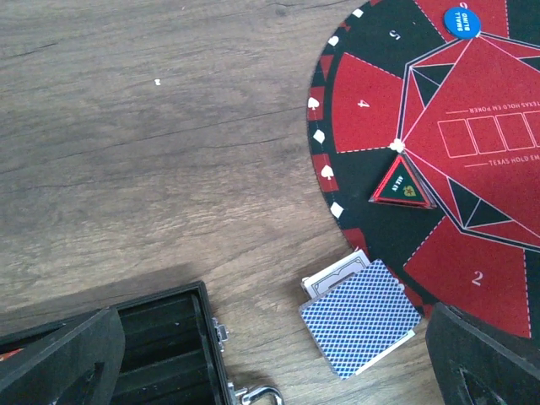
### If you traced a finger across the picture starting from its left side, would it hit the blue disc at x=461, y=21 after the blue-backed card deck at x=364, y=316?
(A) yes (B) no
(A)

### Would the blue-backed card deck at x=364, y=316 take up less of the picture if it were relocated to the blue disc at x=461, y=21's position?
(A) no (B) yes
(B)

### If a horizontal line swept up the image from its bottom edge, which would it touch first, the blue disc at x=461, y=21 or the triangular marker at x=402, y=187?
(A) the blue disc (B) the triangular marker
(B)

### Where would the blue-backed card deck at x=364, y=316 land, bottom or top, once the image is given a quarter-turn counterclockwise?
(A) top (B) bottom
(A)

